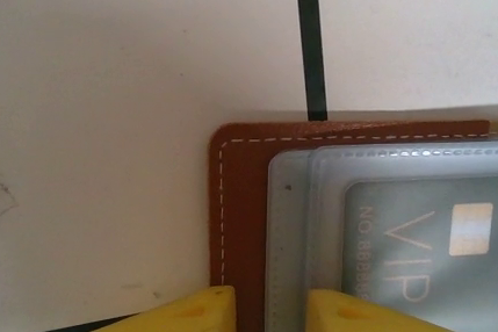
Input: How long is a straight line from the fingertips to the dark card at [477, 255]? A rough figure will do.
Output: 5 centimeters
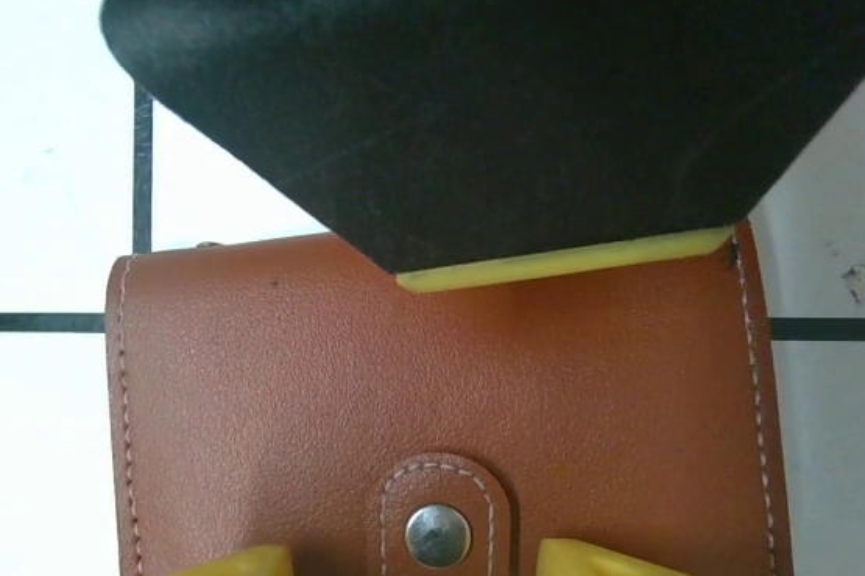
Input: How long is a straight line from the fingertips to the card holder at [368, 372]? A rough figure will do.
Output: 3 centimeters
